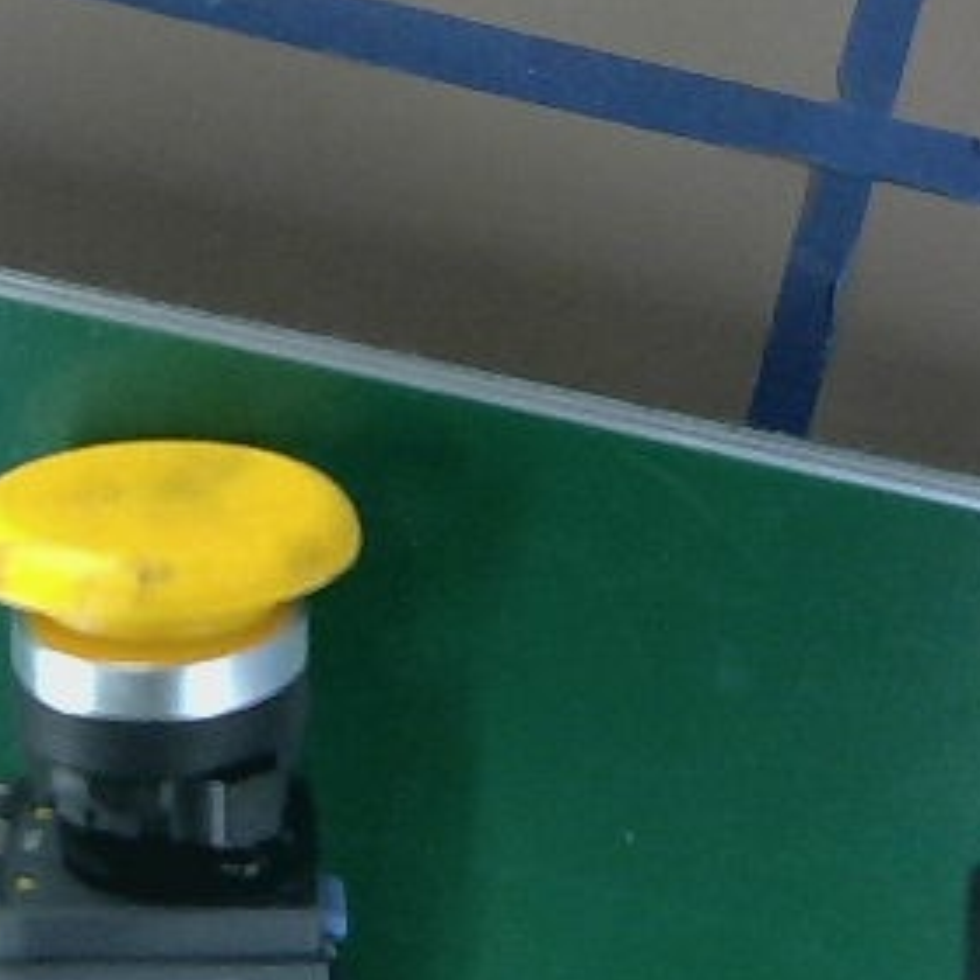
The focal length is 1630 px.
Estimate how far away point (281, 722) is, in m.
0.172
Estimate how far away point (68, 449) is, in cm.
18.0
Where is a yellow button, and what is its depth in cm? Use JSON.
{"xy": [148, 547], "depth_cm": 16.4}
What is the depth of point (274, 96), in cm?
24.6
